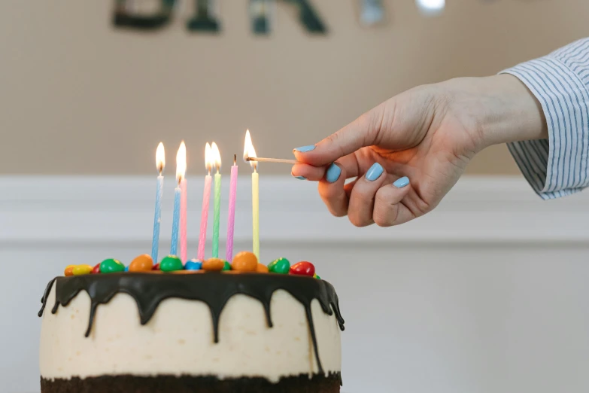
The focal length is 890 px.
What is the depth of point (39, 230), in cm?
73.1
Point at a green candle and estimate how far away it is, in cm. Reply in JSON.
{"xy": [216, 201], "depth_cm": 54.7}
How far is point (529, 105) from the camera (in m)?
0.611
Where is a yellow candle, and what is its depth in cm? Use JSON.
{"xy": [254, 193], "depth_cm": 54.7}
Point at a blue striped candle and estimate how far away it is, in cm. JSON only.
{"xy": [157, 220], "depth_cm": 53.5}
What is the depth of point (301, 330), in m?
0.490
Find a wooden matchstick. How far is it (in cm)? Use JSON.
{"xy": [271, 159], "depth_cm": 54.5}
